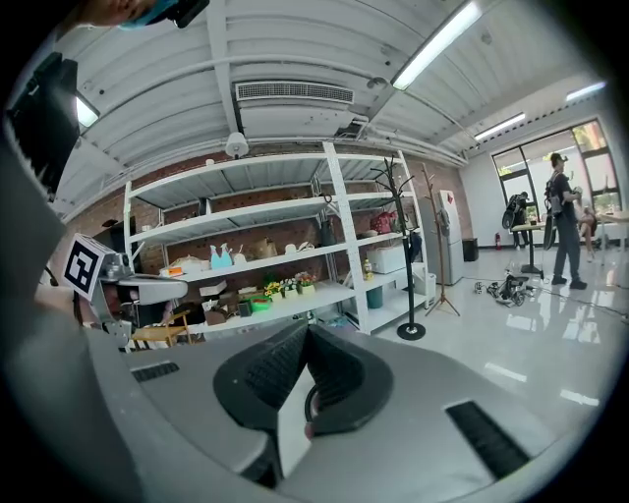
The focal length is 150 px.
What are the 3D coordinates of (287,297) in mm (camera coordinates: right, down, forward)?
(-233, 437, 1375)

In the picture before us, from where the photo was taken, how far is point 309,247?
4.098 feet

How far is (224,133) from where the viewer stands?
5.034 ft

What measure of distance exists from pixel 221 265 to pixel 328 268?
3.929 feet

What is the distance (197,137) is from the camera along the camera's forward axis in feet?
4.645

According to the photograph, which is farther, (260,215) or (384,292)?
(384,292)

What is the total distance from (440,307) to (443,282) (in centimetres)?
38.1

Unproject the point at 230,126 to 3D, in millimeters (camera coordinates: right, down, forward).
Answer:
(-960, -1482, 1312)

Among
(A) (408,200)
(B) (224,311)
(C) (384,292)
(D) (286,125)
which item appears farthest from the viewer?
(A) (408,200)

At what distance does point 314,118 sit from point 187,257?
82.06 inches

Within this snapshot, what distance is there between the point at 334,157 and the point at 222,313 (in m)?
1.626

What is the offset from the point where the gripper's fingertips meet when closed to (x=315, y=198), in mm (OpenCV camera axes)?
(40, -479, 1056)

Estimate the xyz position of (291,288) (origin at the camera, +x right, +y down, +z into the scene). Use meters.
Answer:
(-0.189, 0.341, 1.341)

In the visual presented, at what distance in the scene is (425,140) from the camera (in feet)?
7.552

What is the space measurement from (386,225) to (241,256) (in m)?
1.462

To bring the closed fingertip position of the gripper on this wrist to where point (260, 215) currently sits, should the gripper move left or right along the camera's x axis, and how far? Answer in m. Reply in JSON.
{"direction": "left", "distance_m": 0.454}

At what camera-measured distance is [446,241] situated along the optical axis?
5.874 ft

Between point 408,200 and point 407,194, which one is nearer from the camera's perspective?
point 407,194

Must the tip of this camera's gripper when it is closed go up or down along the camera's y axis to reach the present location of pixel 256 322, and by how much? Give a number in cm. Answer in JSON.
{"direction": "down", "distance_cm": 49.7}

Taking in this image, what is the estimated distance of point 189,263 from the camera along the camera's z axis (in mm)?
1170

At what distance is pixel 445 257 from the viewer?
1825 mm

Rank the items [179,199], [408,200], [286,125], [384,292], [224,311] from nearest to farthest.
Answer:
[224,311]
[179,199]
[286,125]
[384,292]
[408,200]

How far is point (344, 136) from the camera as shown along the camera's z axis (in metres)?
1.853

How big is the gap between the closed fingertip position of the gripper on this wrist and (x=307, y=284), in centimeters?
131.5

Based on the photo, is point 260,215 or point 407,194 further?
point 407,194

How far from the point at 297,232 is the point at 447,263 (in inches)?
90.62

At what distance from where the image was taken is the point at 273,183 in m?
1.590
